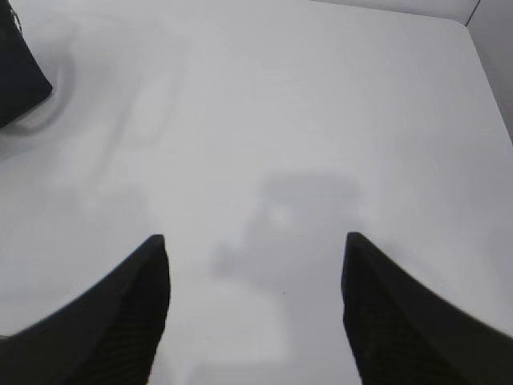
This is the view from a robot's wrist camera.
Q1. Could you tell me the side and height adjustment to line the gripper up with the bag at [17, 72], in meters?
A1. 0.244 m left, then 0.001 m up.

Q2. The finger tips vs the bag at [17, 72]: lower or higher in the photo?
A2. Lower.

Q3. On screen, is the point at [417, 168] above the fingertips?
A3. Yes.

